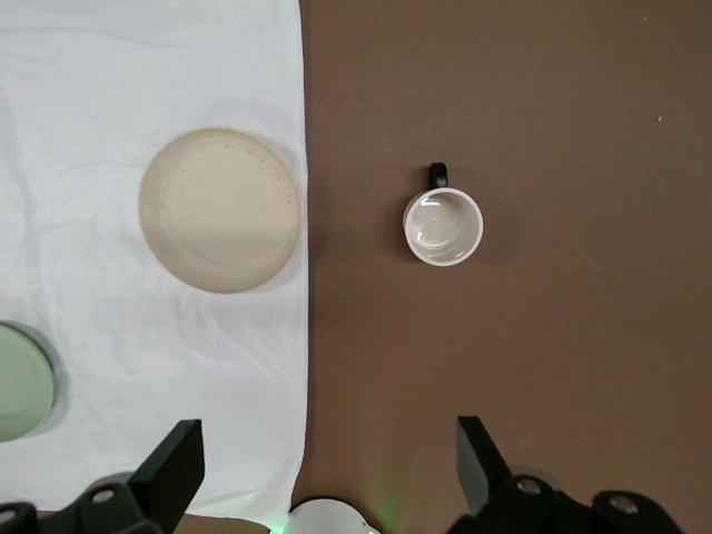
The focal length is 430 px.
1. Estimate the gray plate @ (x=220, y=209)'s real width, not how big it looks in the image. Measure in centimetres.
22.7 centimetres
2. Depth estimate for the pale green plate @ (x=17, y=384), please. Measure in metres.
0.666 metres
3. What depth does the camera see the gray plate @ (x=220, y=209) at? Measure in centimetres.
60.3 centimetres
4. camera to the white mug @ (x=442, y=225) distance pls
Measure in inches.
23.9 inches
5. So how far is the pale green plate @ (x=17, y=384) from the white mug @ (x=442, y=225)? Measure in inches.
27.4 inches
